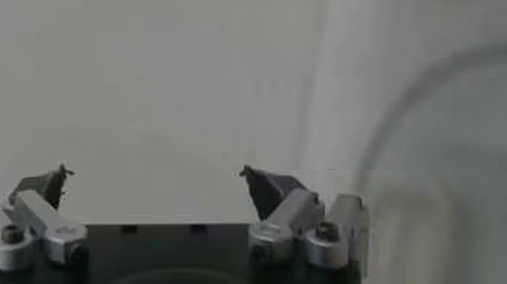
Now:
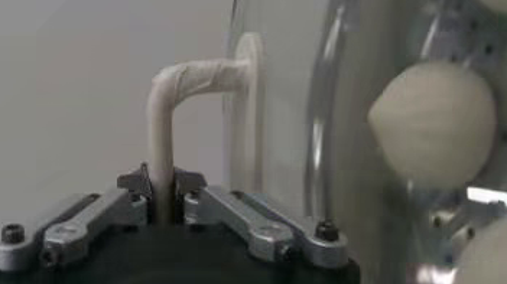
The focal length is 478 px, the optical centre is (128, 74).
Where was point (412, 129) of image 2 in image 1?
out of view
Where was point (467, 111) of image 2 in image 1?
out of view
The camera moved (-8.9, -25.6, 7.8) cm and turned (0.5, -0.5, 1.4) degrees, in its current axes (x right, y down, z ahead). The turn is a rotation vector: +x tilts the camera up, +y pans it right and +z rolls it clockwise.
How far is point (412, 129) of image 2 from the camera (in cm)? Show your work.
In image 1: out of view, so can't triangulate
Depth by eye ≈ 26.6 cm
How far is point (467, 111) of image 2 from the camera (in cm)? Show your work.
In image 1: out of view, so can't triangulate
Depth by eye ≈ 25.4 cm
